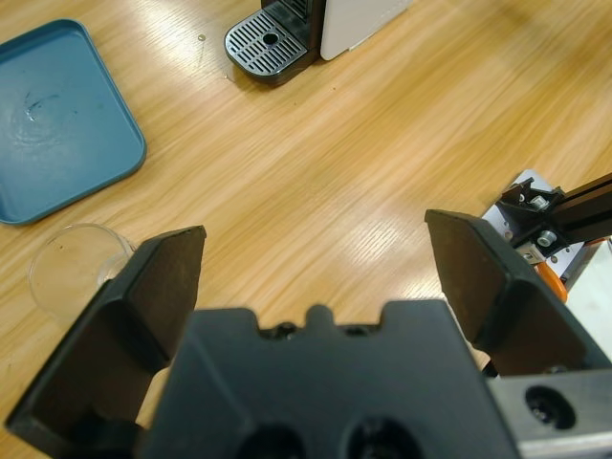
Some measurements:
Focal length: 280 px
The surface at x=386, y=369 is 10 in above the table.
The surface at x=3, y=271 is 0 in above the table.
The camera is 12 in above the table.
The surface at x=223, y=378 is 10 in above the table.
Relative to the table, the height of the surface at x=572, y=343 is 10 in.
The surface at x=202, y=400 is 10 in above the table.
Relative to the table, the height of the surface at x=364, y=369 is 10 in.
